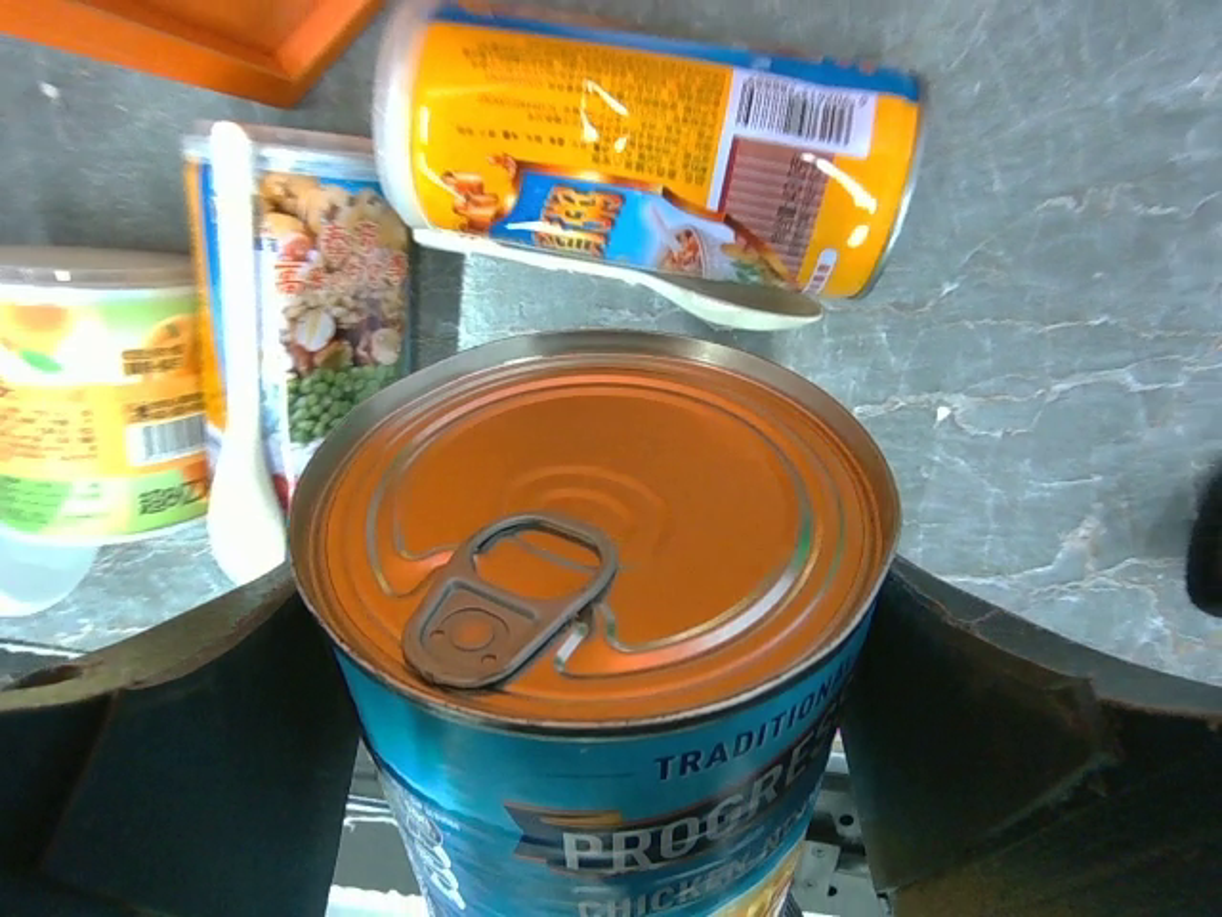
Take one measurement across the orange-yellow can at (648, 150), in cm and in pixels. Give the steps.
Real size: about 14.2 cm
Opposite edges: (375, 108), (909, 191)
Size in the image = sqrt((909 - 375)^2 + (191 - 108)^2) = 540 px
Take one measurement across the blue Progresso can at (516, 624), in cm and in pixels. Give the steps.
Real size: about 6.4 cm
Opposite edges: (323, 624), (867, 624)
Size in the image = 867 - 323 = 544 px
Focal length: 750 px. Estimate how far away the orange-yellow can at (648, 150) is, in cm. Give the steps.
Distance from the camera = focal length * real size / size in the image = 750 * 14.2 / 540 = 19.7 cm
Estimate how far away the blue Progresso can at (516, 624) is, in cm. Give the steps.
Distance from the camera = focal length * real size / size in the image = 750 * 6.4 / 544 = 8.8 cm
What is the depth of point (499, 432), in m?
0.113
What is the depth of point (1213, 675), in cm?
29.1
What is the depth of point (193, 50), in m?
0.197
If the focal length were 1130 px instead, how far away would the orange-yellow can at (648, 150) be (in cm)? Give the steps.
Distance from the camera = focal length * real size / size in the image = 1130 * 14.2 / 540 = 29.7 cm
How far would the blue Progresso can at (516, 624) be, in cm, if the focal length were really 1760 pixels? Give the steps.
Distance from the camera = focal length * real size / size in the image = 1760 * 6.4 / 544 = 20.7 cm
